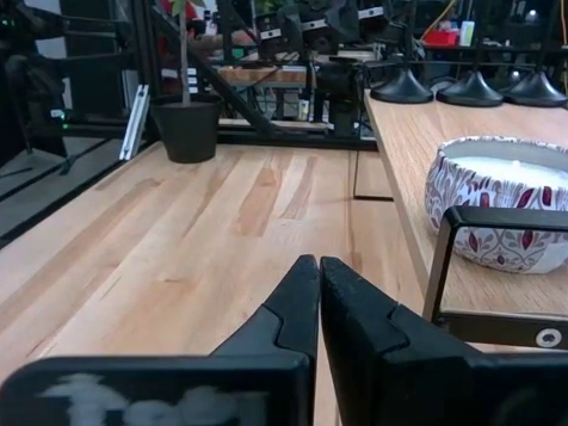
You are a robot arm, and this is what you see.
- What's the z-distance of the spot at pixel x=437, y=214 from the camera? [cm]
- 14.8 centimetres.
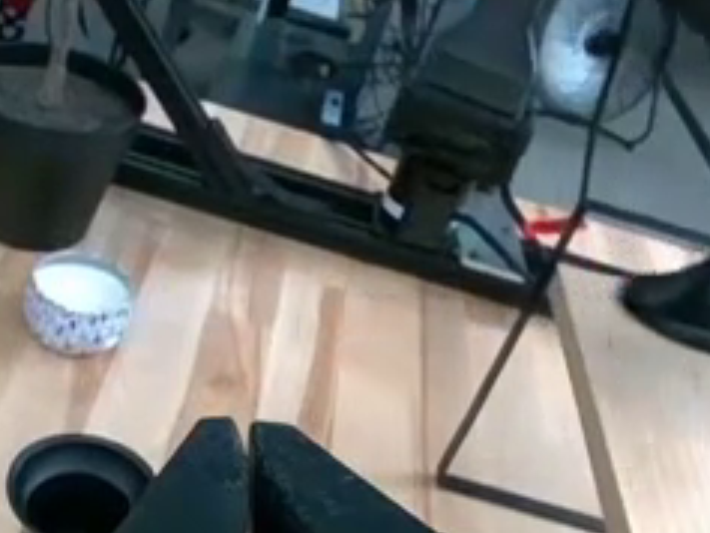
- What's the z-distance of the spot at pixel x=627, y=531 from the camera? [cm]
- 34.3 centimetres.
